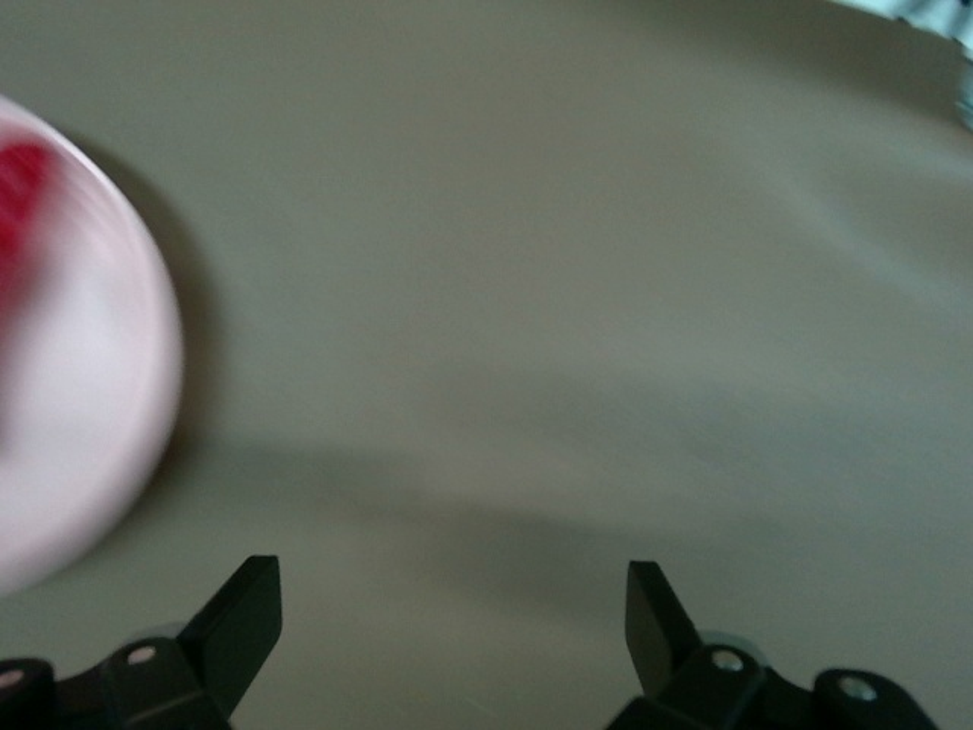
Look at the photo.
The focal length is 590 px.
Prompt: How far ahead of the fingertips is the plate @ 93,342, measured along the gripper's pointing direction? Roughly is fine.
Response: About 4in.

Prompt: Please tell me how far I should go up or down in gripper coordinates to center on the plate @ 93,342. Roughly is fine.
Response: Up by 3in.

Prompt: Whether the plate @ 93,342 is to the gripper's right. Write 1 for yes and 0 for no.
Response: 0

